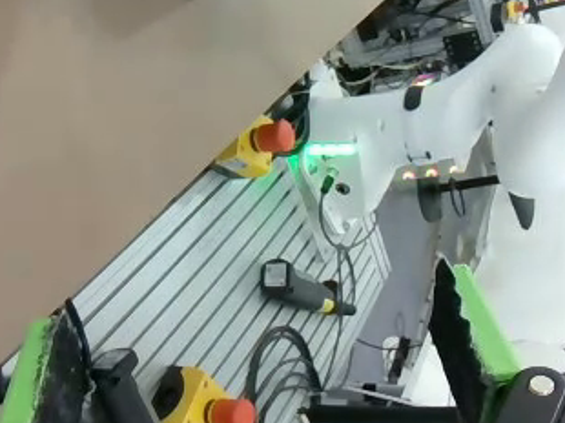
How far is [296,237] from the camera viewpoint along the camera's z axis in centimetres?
98.3

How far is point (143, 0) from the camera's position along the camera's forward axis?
52.2cm

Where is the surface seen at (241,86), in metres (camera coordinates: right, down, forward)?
(-0.040, -0.123, 0.642)

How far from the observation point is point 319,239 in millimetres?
1042

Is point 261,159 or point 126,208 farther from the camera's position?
point 261,159

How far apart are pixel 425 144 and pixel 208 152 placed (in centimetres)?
44.4

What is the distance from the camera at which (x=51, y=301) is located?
42.4 centimetres

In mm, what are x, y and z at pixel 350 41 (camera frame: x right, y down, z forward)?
(349, -838, 3196)

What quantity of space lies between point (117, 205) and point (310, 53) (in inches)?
14.85

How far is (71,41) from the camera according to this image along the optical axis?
452mm

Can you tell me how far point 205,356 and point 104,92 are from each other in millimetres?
409

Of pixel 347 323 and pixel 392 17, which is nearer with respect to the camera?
pixel 347 323

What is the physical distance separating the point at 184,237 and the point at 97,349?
18.2 cm

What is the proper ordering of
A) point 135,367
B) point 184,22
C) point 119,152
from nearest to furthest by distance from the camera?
point 119,152 → point 184,22 → point 135,367

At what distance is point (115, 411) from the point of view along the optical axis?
61.5 centimetres

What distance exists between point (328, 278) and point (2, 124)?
2.391 ft

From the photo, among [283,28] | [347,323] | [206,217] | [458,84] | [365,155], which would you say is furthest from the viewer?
[347,323]

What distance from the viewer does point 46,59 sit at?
0.430m

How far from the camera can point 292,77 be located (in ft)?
2.395

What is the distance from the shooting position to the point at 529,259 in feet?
13.593

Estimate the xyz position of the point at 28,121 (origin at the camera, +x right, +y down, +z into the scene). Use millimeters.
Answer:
(-170, -59, 416)

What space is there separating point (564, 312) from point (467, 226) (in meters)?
0.967
